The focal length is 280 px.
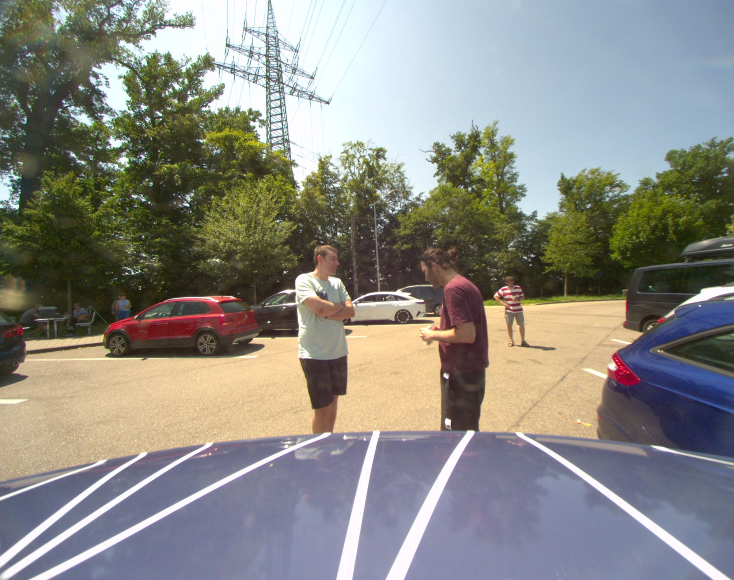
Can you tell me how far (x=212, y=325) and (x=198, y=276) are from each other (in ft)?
54.3

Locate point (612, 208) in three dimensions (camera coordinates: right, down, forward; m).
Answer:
(34.01, -11.20, 37.24)

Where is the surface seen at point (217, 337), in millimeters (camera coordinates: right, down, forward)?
(-3606, 1156, 6914)

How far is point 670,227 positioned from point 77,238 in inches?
1540

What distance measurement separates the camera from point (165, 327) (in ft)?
23.3

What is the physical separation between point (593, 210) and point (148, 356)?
47.8 metres

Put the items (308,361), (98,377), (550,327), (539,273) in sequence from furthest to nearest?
(539,273), (550,327), (98,377), (308,361)

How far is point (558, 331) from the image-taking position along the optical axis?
30.8 ft

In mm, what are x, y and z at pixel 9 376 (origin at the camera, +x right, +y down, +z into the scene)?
(-7199, 1745, 5919)

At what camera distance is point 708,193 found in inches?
1689

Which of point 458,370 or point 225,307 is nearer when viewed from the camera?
point 458,370

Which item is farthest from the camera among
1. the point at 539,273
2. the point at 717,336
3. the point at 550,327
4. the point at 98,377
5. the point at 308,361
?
the point at 539,273

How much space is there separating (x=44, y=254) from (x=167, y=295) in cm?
837

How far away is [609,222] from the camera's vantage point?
36703 millimetres

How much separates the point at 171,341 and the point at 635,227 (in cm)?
3461

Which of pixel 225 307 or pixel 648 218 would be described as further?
pixel 648 218

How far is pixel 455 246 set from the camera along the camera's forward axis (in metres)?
31.5

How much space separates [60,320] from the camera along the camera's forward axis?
11215 millimetres

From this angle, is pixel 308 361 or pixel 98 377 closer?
pixel 308 361

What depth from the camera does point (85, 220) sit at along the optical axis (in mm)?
12859

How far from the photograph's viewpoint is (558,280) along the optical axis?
36.1 meters

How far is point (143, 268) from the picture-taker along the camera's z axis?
1912 centimetres

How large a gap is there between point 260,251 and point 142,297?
1032 cm
